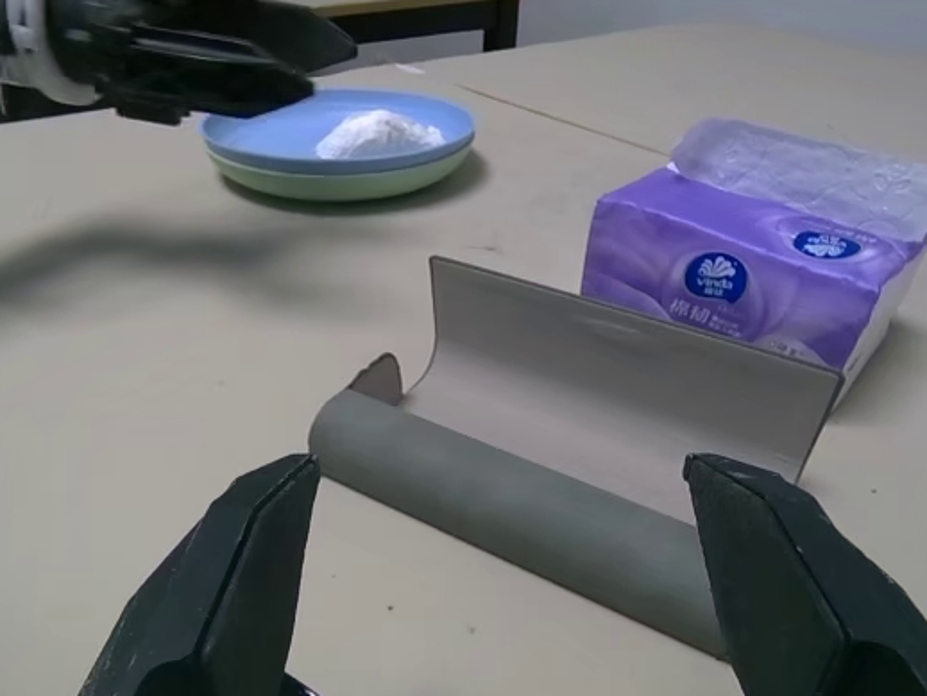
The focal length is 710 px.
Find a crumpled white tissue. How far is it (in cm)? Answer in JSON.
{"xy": [367, 126], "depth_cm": 44.3}
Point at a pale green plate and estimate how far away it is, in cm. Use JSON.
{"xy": [335, 185], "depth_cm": 43.6}
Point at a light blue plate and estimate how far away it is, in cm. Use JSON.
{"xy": [271, 135], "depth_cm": 54.0}
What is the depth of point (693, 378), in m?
0.247
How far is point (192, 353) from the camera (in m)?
0.316
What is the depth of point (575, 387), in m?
0.277
